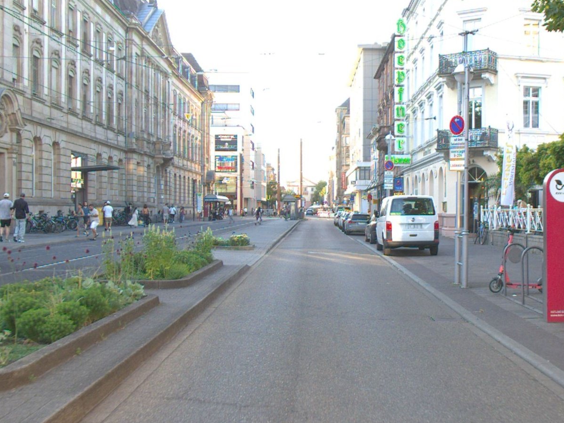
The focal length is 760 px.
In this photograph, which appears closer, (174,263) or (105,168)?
(174,263)

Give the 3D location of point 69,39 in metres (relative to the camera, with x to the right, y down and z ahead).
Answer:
(-14.52, -11.24, 53.26)

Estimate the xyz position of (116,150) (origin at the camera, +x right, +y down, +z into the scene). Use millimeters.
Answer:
(-14006, -4916, 65752)

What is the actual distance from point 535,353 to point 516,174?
80.0 ft

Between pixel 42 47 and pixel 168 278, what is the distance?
3844 centimetres

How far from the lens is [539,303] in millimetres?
12153

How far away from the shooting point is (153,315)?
9755 mm

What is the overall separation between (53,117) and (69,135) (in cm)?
323

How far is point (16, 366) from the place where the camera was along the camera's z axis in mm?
5924

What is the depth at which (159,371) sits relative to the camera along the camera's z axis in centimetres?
718

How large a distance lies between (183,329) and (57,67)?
1785 inches

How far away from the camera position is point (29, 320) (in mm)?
7658

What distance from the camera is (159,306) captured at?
10469mm

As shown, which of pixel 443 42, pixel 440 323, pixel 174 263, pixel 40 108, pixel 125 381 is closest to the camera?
pixel 125 381

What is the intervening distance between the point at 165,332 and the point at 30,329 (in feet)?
4.75

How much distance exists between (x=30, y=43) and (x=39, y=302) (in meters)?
41.6

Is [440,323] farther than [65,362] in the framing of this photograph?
Yes

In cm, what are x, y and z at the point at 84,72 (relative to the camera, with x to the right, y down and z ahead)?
(-1441, -973, 5705)

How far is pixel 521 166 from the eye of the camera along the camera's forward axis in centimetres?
3111

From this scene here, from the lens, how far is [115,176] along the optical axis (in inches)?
2590

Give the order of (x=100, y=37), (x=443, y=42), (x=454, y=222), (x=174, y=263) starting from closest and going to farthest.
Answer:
1. (x=174, y=263)
2. (x=454, y=222)
3. (x=443, y=42)
4. (x=100, y=37)

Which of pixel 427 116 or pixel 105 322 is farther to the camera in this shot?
pixel 427 116

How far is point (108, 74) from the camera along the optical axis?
63625 millimetres
